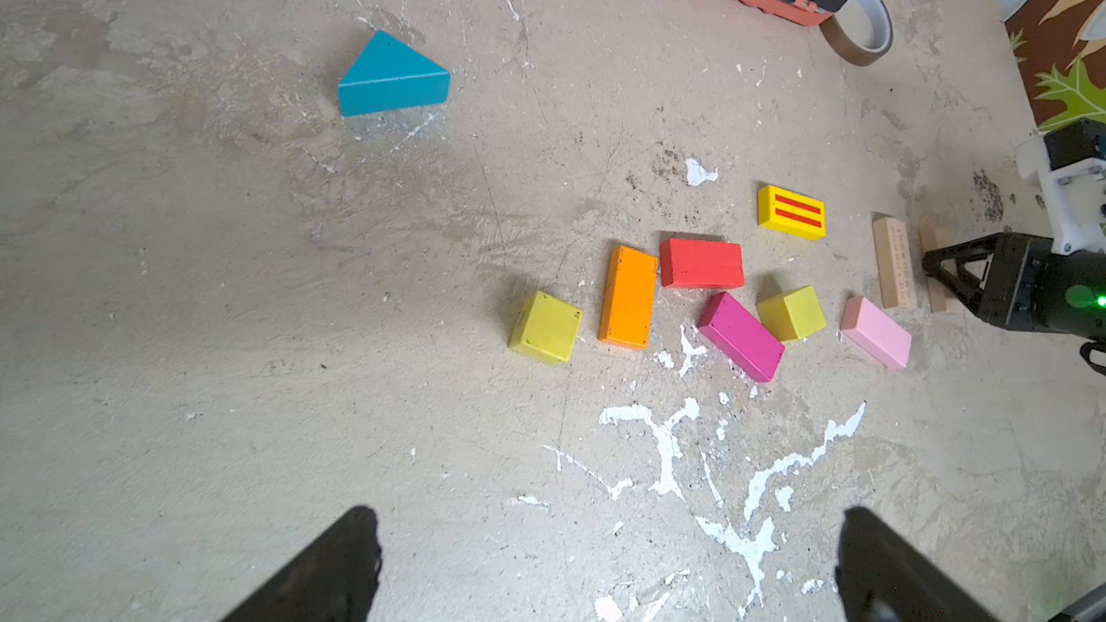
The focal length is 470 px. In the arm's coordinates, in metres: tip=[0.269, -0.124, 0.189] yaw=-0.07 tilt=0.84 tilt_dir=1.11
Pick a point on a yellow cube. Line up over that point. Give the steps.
Yellow cube: at (546, 327)
Going straight down, the gripper lands at: (470, 469)
Gap right in the picture ≈ 0.029 m
Gap up in the picture ≈ 0.068 m
Picture right, in the arm's axes = (cos(yaw), sin(yaw)) = (cos(-0.07), sin(-0.07)) = (0.998, -0.070)
Picture up, in the arm's axes = (-sin(yaw), cos(yaw)) = (0.070, 0.998)
Move = gap right × picture right + gap up × picture up = 0.029 × (0.998, -0.070) + 0.068 × (0.070, 0.998) = (0.034, 0.066) m
Target = tip + move = (0.269, -0.124) + (0.034, 0.066) = (0.303, -0.058) m
Length of the move = √(0.034² + 0.066²) = 0.074 m
Lined up to begin with (within 0.02 m)? 0.074 ≥ 0.02, so no
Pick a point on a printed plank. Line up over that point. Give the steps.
Printed plank: at (893, 263)
Going straight down, the gripper lands at: (470, 469)
Gap right in the picture ≈ 0.344 m
Gap up in the picture ≈ 0.146 m
Picture right, in the arm's axes = (cos(yaw), sin(yaw)) = (cos(-0.07), sin(-0.07)) = (0.998, -0.070)
Picture up, in the arm's axes = (-sin(yaw), cos(yaw)) = (0.070, 0.998)
Move = gap right × picture right + gap up × picture up = 0.344 × (0.998, -0.070) + 0.146 × (0.070, 0.998) = (0.354, 0.122) m
Target = tip + move = (0.269, -0.124) + (0.354, 0.122) = (0.623, -0.002) m
Length of the move = √(0.354² + 0.122²) = 0.374 m
Lined up to begin with (within 0.02 m)? 0.374 ≥ 0.02, so no
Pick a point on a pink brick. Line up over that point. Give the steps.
Pink brick: at (876, 333)
Going straight down, the gripper lands at: (470, 469)
Gap right in the picture ≈ 0.307 m
Gap up in the picture ≈ 0.087 m
Picture right, in the arm's axes = (cos(yaw), sin(yaw)) = (cos(-0.07), sin(-0.07)) = (0.998, -0.070)
Picture up, in the arm's axes = (-sin(yaw), cos(yaw)) = (0.070, 0.998)
Move = gap right × picture right + gap up × picture up = 0.307 × (0.998, -0.070) + 0.087 × (0.070, 0.998) = (0.312, 0.065) m
Target = tip + move = (0.269, -0.124) + (0.312, 0.065) = (0.581, -0.059) m
Length of the move = √(0.312² + 0.065²) = 0.319 m
Lined up to begin with (within 0.02 m)? 0.319 ≥ 0.02, so no
